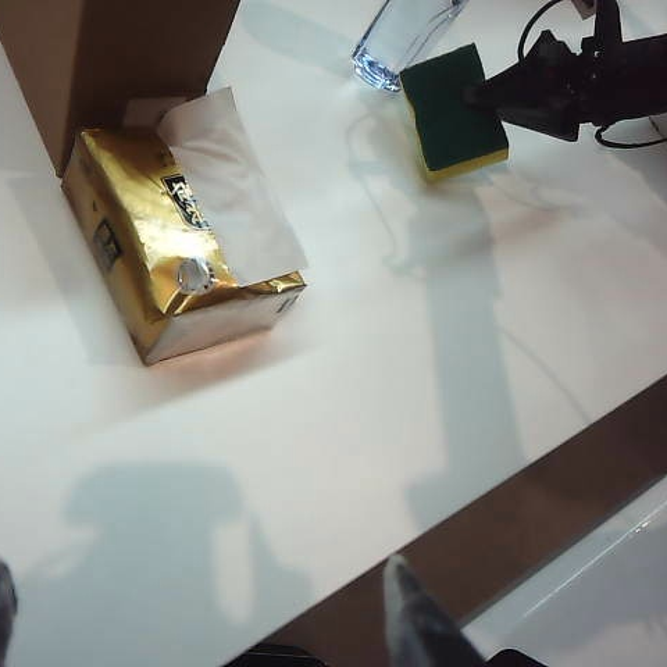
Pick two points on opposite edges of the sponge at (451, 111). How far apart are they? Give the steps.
True size ≈ 10.1 cm
Edge pixels: (435, 58), (470, 170)
Size in pixels = √((470 - 435)² + (170 - 58)²) = 117 px
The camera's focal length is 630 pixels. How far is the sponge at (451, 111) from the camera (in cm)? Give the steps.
Distance = focal length · true size / size in pixels = 630 · 10.1 / 117 = 54.4 cm
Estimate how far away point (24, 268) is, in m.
0.379
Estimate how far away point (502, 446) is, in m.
0.467
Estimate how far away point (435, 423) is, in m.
0.451
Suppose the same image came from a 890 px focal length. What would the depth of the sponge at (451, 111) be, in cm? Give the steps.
Distance = focal length · true size / size in pixels = 890 · 10.1 / 117 = 76.8 cm
